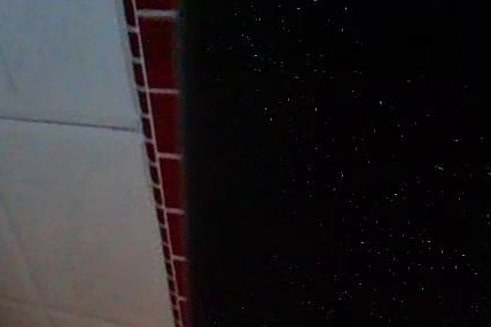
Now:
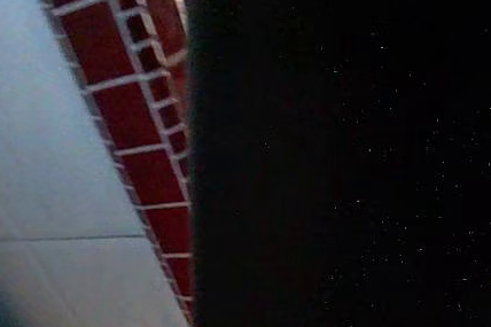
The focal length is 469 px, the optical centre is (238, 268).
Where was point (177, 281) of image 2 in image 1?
[164, 188]
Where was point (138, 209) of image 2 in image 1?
[141, 91]
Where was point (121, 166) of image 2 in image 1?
[135, 32]
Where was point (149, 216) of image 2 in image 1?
[153, 103]
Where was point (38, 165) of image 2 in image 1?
[13, 15]
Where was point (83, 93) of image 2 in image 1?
out of view
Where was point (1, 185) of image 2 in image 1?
out of view
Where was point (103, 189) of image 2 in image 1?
[99, 62]
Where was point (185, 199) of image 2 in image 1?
hidden
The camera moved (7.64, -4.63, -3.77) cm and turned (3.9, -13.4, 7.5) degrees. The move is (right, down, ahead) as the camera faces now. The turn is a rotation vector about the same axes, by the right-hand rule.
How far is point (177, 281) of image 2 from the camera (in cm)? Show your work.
In image 1: (164, 188)
Lens distortion: small
Without the rotation = (164, 188) rotated by (-3.9, 13.4, -7.5) degrees = (267, 224)
Parallax in x = 267 - 177 = 90 px
Pixels from centre = 267 - 238 = 29 px
Depth = (focal length * move right - pixels from centre * move ahead) / parallax = (469 * 7.64 - 29 * (-3.77)) / 90 = (3583.16 - (-109.33)) / 90 = 3692.49 / 90 = 41.0 cm
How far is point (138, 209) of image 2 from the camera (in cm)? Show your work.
In image 1: (141, 91)
Lens distortion: small
Without the rotation = (141, 91) rotated by (-3.9, 13.4, -7.5) degrees = (234, 137)
Parallax in x = 234 - 138 = 96 px
Pixels from centre = 234 - 238 = -4 px
Depth = (focal length * move right - pixels from centre * move ahead) / parallax = (469 * 7.64 - (-4) * (-3.77)) / 96 = (3583.16 - 15.08) / 96 = 3568.08 / 96 = 37.2 cm
